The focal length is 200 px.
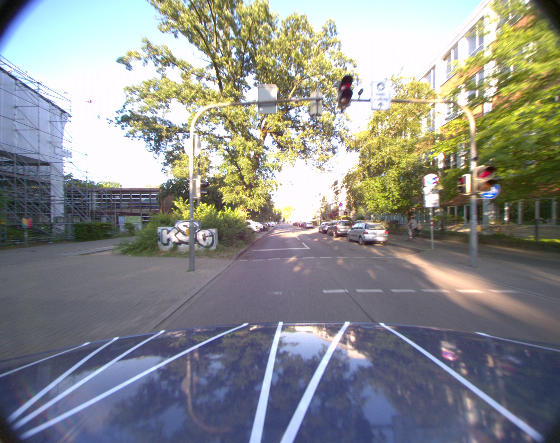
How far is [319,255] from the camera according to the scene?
1084cm

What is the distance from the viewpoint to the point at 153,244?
885cm

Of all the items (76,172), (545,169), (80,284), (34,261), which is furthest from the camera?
(76,172)

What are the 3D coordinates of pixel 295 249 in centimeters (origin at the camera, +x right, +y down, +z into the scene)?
(95, 178, 1343)

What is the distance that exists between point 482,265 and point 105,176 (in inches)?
1433

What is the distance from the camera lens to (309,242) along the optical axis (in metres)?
17.7

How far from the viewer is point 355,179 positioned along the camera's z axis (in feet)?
67.2

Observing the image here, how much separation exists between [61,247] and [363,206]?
75.7ft

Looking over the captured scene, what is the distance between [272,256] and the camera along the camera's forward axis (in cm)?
968

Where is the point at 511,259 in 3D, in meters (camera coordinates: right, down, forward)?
(10.70, 1.64, 9.12)

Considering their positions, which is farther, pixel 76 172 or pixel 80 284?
pixel 76 172

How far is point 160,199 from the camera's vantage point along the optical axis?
38174 millimetres

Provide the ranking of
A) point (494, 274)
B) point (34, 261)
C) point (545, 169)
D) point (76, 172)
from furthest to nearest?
point (76, 172) → point (545, 169) → point (34, 261) → point (494, 274)

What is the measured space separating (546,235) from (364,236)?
10.3 meters

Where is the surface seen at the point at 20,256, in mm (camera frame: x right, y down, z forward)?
(-11517, 1460, 8687)

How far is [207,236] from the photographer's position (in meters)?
9.23

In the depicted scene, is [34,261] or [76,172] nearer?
[34,261]

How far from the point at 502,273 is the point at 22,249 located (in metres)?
22.1

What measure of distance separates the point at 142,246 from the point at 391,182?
17.8m

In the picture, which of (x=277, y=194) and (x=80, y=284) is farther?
(x=277, y=194)

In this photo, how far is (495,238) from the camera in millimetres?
11588

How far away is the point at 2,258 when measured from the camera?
8282 millimetres

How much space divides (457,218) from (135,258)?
23787 mm
